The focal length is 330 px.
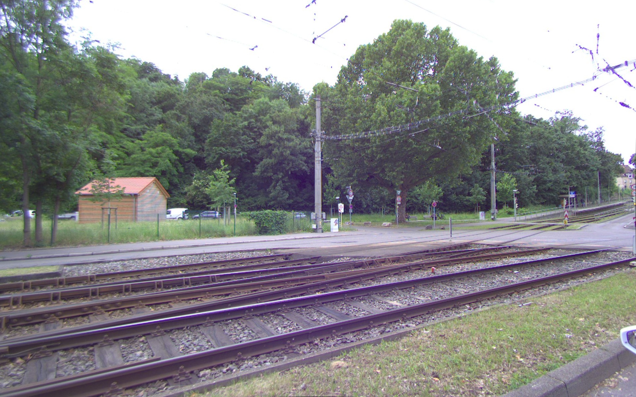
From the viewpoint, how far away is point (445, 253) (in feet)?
37.2

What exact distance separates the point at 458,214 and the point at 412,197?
37.7 feet

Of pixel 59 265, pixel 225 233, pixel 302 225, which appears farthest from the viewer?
pixel 302 225

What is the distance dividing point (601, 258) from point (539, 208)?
5672cm

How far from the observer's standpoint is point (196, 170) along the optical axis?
51769 mm

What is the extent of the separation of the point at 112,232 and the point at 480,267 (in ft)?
64.3

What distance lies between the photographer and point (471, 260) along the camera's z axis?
418 inches

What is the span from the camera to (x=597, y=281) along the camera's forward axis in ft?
20.8

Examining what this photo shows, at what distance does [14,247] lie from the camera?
15497mm

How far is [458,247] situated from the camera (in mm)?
13391

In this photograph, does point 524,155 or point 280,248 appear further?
point 524,155

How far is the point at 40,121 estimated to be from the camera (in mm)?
14808

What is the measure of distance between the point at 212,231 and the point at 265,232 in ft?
12.1

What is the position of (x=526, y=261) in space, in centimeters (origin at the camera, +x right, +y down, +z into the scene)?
(631, 178, 1000)

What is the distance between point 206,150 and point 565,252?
52911 mm

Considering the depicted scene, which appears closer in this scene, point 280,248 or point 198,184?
point 280,248

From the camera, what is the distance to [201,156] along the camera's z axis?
195 feet

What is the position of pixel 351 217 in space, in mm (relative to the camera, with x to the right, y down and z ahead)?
(4622, 2373, 48831)

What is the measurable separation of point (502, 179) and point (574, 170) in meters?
24.1

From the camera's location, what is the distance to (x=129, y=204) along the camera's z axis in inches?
1236

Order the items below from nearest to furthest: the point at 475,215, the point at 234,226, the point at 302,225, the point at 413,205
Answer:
the point at 234,226
the point at 302,225
the point at 475,215
the point at 413,205

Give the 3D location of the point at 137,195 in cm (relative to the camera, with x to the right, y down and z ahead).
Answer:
(-1770, -50, 3155)

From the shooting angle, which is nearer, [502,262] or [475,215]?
[502,262]
